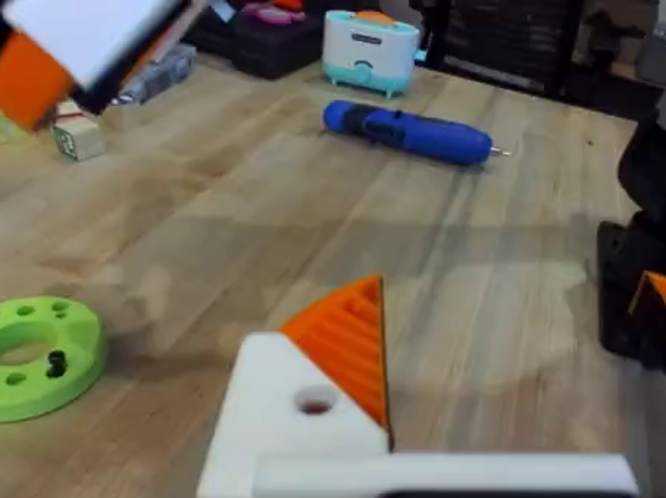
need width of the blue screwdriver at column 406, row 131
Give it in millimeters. 46 mm
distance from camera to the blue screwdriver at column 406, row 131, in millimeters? 629 mm
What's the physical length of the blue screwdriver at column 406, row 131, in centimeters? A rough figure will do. 21 cm
